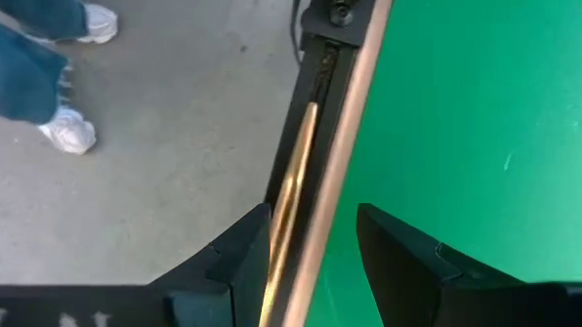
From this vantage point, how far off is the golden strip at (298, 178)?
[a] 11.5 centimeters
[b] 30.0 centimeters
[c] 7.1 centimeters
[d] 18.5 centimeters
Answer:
[a]
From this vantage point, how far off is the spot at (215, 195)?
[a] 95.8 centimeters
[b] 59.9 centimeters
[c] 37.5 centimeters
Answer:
[b]
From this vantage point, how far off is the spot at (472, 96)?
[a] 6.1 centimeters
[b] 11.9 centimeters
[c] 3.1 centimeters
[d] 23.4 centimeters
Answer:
[b]
